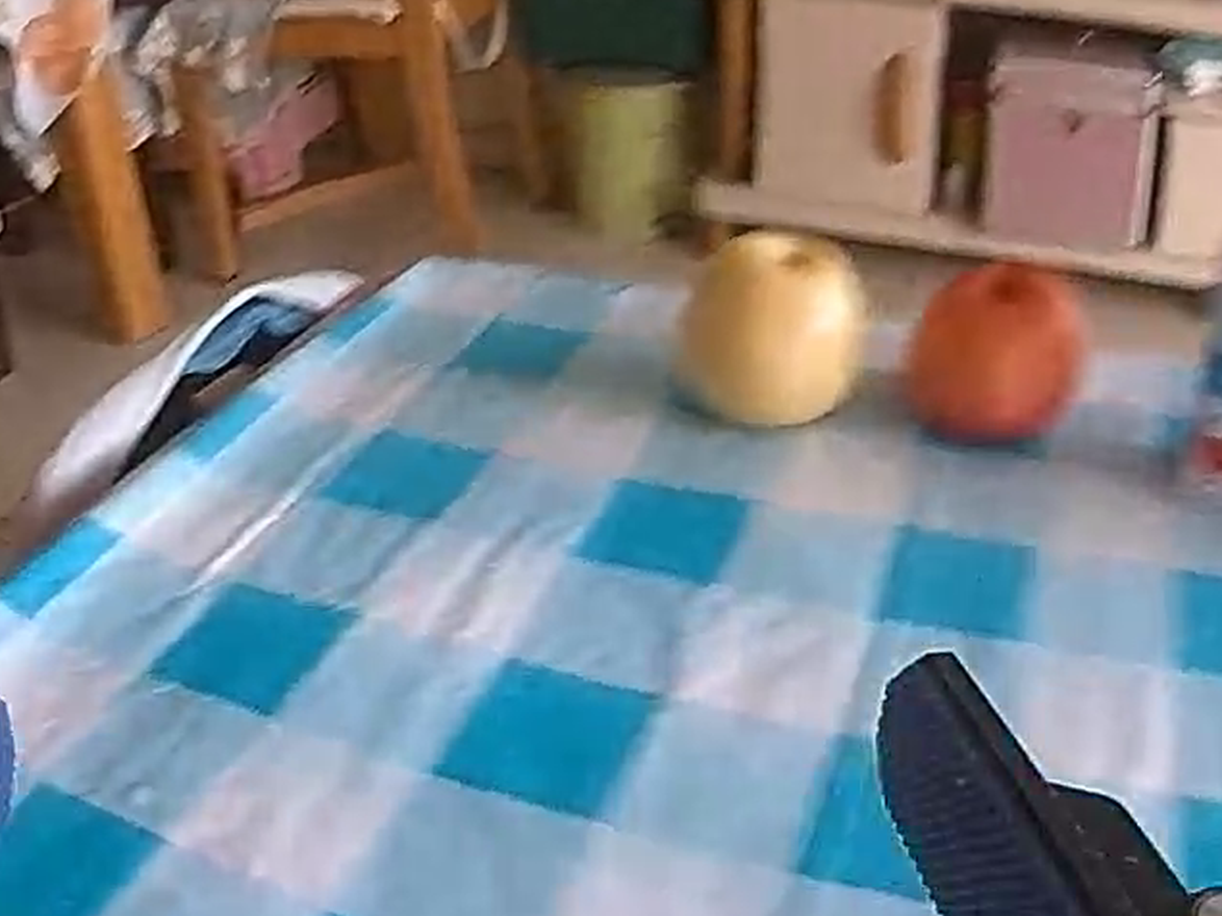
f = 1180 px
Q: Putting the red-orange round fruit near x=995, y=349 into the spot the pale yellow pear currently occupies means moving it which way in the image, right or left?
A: Left.
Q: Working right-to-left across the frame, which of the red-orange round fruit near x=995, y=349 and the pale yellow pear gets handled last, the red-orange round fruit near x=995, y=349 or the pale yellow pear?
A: The pale yellow pear.
